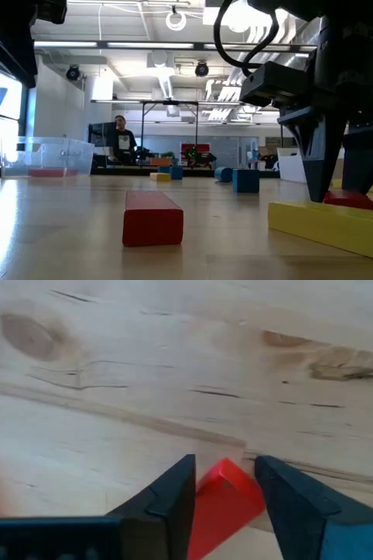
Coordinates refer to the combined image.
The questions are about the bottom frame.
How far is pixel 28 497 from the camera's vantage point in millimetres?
128

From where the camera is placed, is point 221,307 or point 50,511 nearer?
point 221,307

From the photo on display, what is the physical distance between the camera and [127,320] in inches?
3.49

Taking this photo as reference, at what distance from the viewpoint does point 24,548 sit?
0.04m

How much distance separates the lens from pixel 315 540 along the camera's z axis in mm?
61

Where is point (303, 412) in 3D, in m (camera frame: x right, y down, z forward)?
(0.041, -0.003, 0.085)

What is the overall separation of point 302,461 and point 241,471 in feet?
0.08

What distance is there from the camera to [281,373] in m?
0.08

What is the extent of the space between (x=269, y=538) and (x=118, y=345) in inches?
3.87

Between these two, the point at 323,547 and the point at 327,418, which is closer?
the point at 323,547

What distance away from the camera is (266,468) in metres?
0.09

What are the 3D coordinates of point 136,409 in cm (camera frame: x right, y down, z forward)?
(-1.9, -0.4, 10.0)

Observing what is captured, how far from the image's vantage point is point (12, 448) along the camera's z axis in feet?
0.39

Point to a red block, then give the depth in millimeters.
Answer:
[224,500], 96 millimeters

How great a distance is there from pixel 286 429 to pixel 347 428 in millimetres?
21

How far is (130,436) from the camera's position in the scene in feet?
0.34

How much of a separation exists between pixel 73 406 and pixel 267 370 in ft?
0.25

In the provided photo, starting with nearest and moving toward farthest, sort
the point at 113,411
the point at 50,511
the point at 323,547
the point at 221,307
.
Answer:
the point at 323,547, the point at 221,307, the point at 113,411, the point at 50,511
